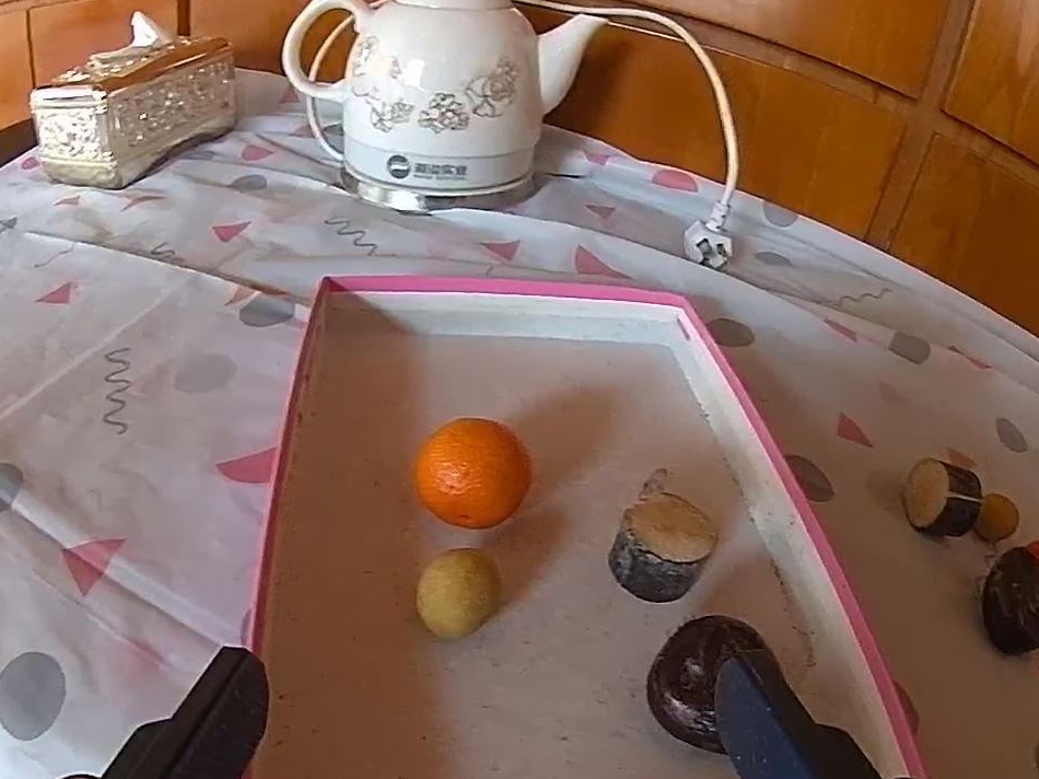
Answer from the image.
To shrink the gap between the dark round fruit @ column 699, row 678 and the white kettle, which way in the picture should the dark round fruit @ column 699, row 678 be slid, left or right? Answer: left
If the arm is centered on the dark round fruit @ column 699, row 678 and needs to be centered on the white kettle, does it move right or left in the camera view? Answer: left
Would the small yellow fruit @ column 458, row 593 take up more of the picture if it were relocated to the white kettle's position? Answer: no
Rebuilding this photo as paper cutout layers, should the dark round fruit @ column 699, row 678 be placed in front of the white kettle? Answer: yes
